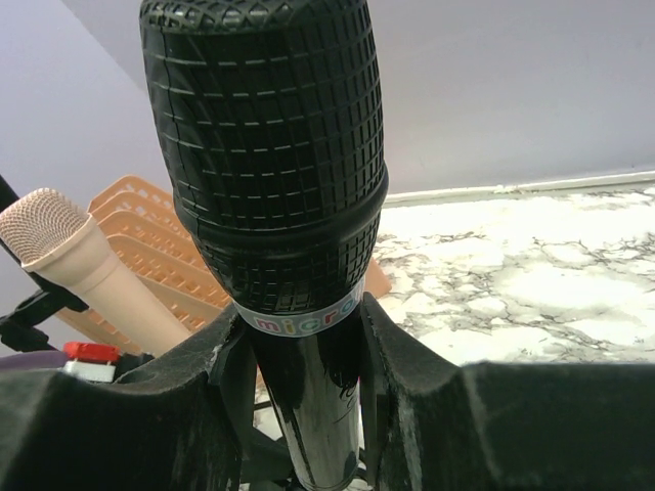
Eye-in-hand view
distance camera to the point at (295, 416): 12.8cm.
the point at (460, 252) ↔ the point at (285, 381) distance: 48.5cm.
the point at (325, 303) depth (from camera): 9.6cm.
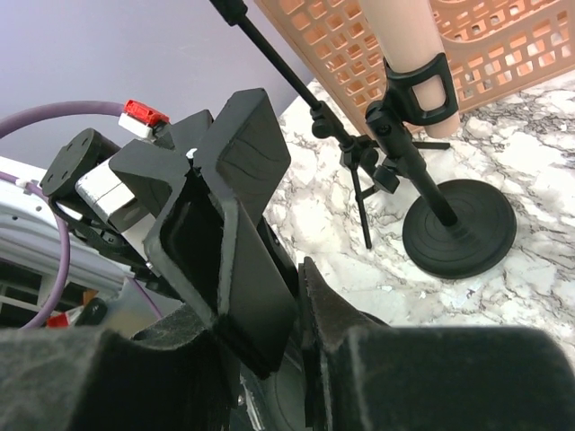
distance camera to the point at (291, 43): 38.0cm.
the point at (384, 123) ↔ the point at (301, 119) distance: 43.5cm.
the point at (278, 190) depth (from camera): 60.8cm.
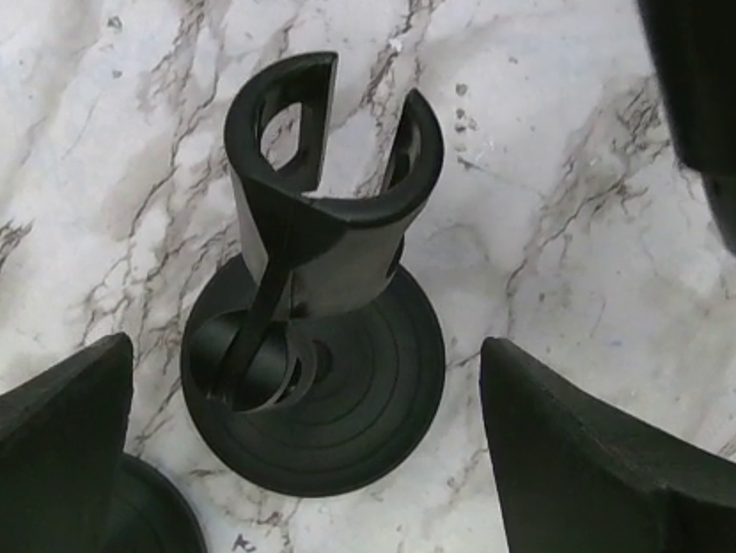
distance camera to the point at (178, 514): 28.6cm.
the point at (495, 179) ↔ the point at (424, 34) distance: 7.7cm.
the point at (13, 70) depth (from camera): 31.6cm.
